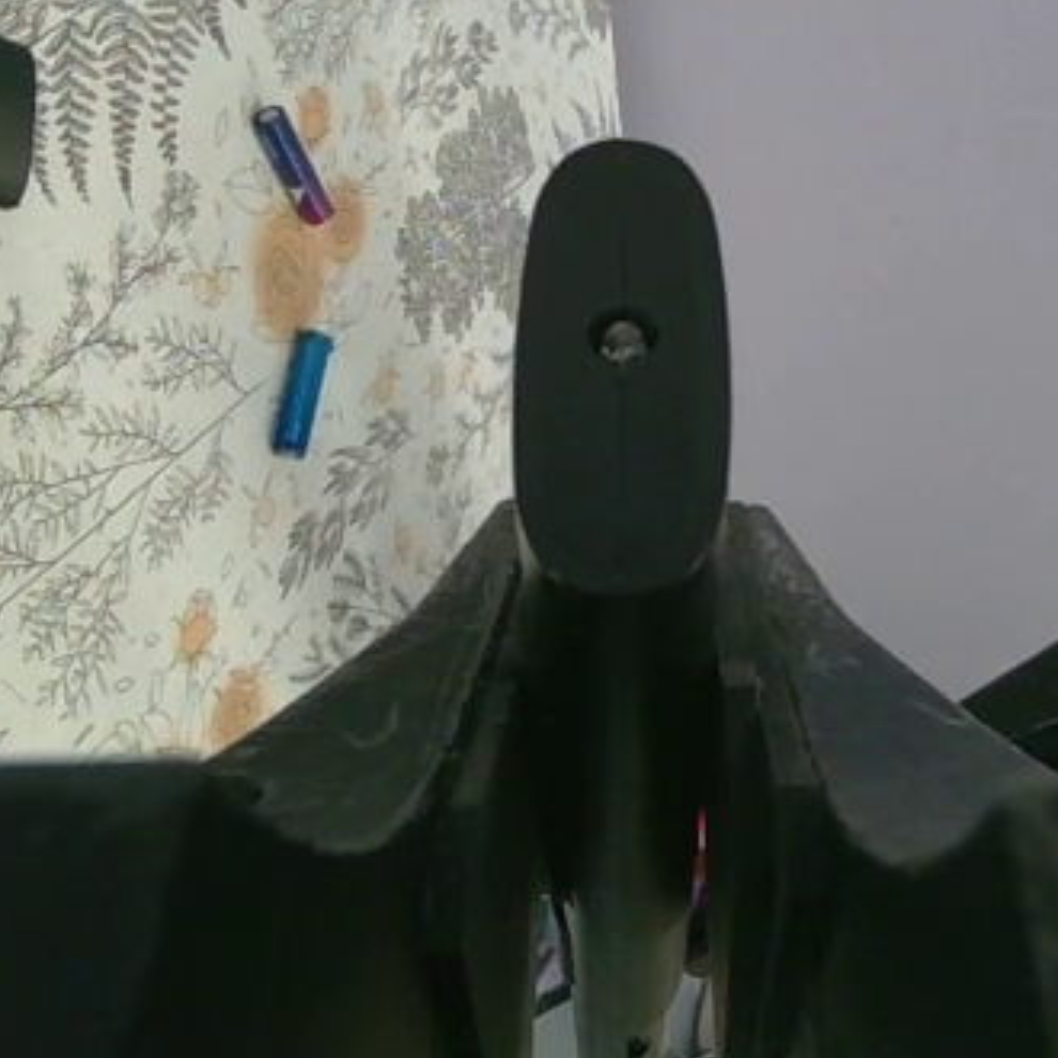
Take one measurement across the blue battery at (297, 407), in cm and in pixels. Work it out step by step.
True size ~ 4.1 cm
Edges: (286, 452), (316, 331)
Apparent size = sqrt((316 - 286)**2 + (452 - 331)**2) = 125 px
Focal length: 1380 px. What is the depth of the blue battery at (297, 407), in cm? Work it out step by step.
Depth = focal length * true size / apparent size = 1380 * 4.1 / 125 = 45.3 cm
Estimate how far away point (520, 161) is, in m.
0.65
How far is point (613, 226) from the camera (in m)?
0.10
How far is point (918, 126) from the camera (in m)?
0.78
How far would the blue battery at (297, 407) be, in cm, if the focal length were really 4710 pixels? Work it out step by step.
Depth = focal length * true size / apparent size = 4710 * 4.1 / 125 = 154.5 cm
